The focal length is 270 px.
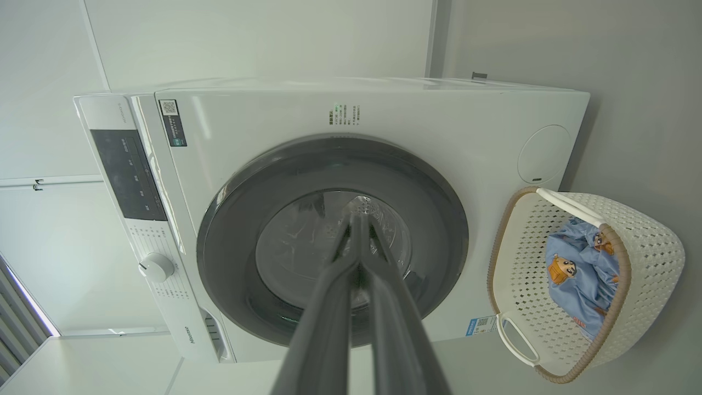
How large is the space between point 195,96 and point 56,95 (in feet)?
3.175

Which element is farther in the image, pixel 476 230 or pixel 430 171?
pixel 476 230

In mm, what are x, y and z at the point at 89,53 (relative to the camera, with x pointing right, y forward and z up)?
(-833, 812, 518)

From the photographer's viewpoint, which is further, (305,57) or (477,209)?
(305,57)

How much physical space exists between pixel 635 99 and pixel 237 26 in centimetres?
99.6

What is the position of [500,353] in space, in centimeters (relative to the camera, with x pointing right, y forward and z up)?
(42.0, 74.2, -38.5)

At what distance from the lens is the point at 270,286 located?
0.522 meters

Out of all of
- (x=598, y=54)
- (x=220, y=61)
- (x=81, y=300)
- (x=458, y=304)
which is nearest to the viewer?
(x=598, y=54)

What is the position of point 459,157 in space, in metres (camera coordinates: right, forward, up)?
(0.179, 0.442, 0.097)

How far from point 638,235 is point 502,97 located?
0.834 ft

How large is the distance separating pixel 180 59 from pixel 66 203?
29.99 inches

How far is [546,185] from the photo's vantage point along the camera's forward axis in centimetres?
49.1

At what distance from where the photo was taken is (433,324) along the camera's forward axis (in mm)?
636

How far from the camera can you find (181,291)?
48.8 cm

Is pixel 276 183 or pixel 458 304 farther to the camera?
pixel 458 304

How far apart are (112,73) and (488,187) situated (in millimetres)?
1168

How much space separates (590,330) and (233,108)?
608mm

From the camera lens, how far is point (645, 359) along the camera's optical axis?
38.7 centimetres

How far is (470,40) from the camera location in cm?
80.3

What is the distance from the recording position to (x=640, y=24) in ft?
1.209

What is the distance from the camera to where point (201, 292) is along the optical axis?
0.492 meters

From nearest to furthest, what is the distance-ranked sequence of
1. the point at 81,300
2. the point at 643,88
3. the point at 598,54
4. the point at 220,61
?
1. the point at 643,88
2. the point at 598,54
3. the point at 220,61
4. the point at 81,300

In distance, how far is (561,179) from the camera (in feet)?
1.609
